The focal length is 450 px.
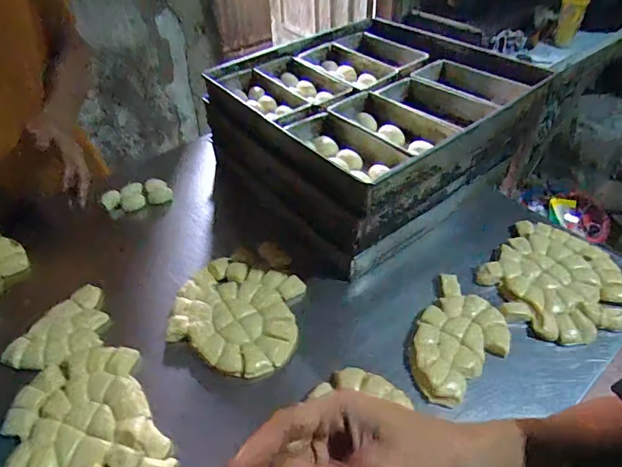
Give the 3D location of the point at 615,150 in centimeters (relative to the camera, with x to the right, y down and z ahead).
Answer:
(153.4, -41.6, 223.4)

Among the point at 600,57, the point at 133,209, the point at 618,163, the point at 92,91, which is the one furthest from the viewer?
the point at 618,163

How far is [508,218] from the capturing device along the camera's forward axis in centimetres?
92.9

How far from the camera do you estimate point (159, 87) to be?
1.321m

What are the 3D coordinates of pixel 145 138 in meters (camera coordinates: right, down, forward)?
(-0.502, -0.289, 1.357)

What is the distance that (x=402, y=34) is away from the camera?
0.938 m

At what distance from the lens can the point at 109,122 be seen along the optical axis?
1.249 metres

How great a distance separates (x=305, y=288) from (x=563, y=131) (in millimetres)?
1779

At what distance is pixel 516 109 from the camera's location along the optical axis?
706 mm

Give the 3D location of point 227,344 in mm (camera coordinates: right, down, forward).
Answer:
(-116, 154, 624)

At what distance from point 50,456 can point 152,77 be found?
104.4 centimetres

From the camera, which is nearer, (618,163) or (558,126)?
(558,126)

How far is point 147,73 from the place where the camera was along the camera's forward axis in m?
1.269

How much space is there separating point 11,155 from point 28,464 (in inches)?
19.47

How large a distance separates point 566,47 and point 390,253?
1.276 meters

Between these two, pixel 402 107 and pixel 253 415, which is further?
pixel 402 107

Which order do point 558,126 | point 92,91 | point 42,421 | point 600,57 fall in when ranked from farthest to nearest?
point 558,126
point 600,57
point 92,91
point 42,421

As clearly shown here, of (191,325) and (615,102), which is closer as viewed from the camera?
(191,325)

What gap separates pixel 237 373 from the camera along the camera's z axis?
0.606m

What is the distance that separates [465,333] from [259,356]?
0.293 metres

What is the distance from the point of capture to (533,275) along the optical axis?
720 millimetres

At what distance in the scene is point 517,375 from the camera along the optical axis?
60.9cm

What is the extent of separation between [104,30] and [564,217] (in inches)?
64.43
